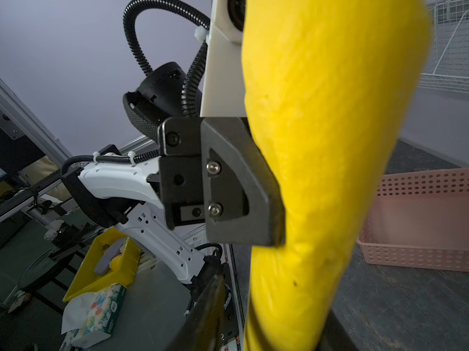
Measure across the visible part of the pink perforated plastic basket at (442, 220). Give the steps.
True size ≈ 22.7 cm
Edges: (455, 270), (464, 168)
Size in the image = √((464 − 455)² + (270 − 168)²) = 102 px
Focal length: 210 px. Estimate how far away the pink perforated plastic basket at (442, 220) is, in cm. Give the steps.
Distance = focal length × true size ÷ size in the image = 210 × 22.7 ÷ 102 = 46.7 cm
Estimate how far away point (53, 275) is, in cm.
130.5
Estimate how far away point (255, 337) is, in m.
0.08
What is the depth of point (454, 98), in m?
0.57
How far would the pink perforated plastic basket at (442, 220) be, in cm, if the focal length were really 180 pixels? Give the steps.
Distance = focal length × true size ÷ size in the image = 180 × 22.7 ÷ 102 = 40.1 cm
